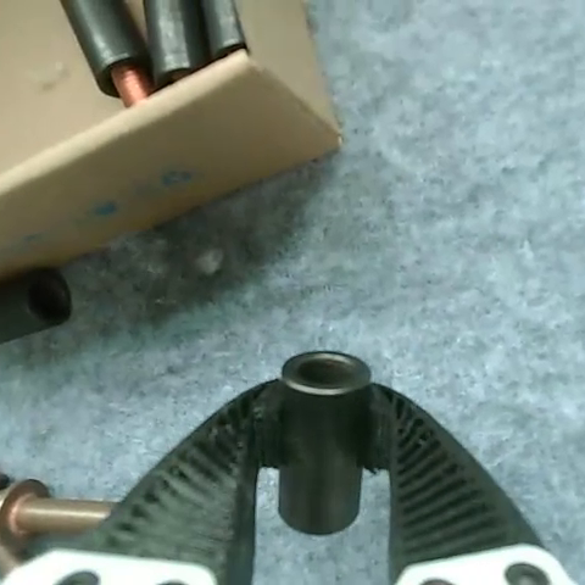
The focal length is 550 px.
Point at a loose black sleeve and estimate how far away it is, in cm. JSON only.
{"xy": [10, 308], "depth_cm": 16.8}
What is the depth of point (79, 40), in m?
0.160
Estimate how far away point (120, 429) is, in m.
0.172
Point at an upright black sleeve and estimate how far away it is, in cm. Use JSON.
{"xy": [319, 478], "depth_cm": 11.1}
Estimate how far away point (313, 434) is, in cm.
10.8
